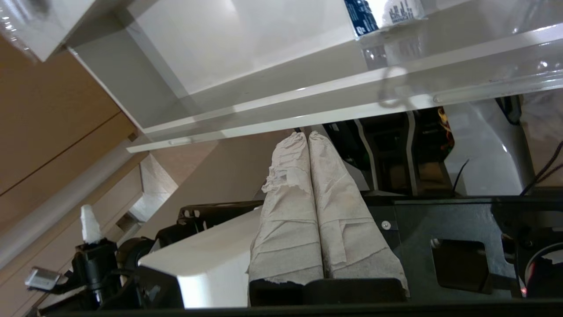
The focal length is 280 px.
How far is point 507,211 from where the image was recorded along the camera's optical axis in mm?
281

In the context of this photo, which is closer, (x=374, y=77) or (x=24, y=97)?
(x=374, y=77)

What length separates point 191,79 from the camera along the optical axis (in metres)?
0.764

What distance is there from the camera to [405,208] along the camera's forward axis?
34.8 cm

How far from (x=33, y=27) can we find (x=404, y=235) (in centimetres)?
77.3

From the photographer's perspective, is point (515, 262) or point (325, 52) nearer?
point (515, 262)

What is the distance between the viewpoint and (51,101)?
4.948 feet

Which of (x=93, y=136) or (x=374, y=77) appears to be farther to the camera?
(x=93, y=136)

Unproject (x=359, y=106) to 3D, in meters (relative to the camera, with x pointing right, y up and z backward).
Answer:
(0.100, 0.071, -0.375)

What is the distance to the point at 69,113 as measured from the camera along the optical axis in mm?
1580

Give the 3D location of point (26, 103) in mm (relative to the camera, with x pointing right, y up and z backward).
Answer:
(-1303, 286, -1419)

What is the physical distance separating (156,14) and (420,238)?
71.6 centimetres

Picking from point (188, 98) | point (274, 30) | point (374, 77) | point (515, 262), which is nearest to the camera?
point (515, 262)

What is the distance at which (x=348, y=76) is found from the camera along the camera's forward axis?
41.8 cm

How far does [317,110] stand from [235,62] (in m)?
0.317

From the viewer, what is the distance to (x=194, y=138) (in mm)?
565

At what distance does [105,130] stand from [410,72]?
1874 mm

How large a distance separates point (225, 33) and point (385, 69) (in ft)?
1.231

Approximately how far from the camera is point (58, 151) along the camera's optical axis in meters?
1.538

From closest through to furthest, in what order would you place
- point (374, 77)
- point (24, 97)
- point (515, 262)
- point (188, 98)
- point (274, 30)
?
point (515, 262)
point (374, 77)
point (274, 30)
point (188, 98)
point (24, 97)

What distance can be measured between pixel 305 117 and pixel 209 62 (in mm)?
381

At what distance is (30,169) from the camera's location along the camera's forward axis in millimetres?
1434

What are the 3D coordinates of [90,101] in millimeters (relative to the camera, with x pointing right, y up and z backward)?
(-1148, 349, -1673)
